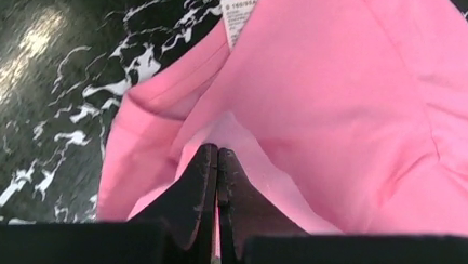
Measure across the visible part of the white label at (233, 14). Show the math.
Real size ≈ 2.0 cm
Edge pixels: (221, 8), (246, 21)
Size in pixels = √((246 − 221)² + (21 − 8)²) = 28 px
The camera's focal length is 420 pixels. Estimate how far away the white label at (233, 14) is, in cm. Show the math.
Depth = focal length × real size / size in pixels = 420 × 2.0 / 28 = 30.0 cm
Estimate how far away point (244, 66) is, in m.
0.309
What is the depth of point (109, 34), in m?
0.291
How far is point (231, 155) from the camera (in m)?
0.137
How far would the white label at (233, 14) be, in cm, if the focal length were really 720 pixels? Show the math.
Depth = focal length × real size / size in pixels = 720 × 2.0 / 28 = 51.4 cm
